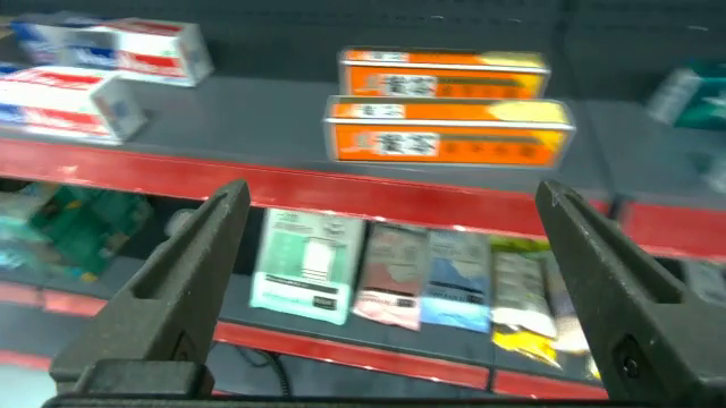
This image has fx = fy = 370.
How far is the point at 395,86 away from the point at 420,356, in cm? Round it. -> 46 cm
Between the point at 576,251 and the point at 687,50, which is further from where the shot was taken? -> the point at 687,50
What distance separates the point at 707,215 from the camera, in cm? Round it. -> 28 cm
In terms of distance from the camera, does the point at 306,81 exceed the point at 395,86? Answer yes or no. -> yes
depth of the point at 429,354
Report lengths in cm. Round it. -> 62 cm
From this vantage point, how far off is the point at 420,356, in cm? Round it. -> 62 cm
